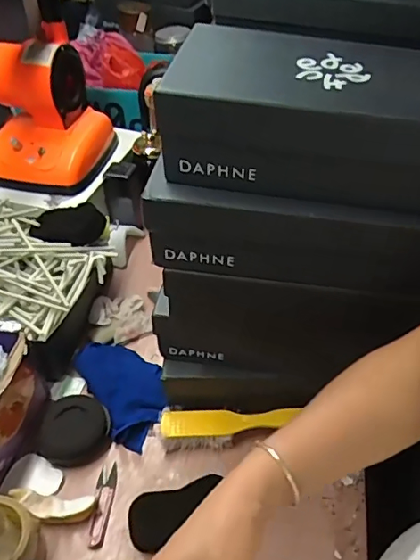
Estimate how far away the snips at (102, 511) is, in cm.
63.3
